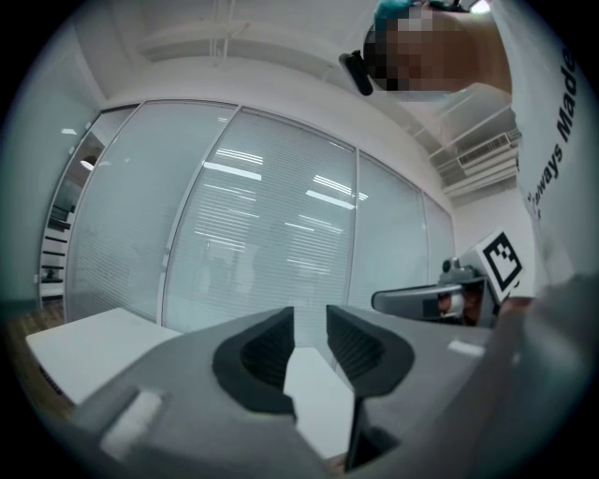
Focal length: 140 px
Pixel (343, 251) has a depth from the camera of 100 centimeters.
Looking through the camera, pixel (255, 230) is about 82 centimeters away.
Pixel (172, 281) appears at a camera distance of 60 centimeters.
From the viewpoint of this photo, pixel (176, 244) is 64 centimeters away.
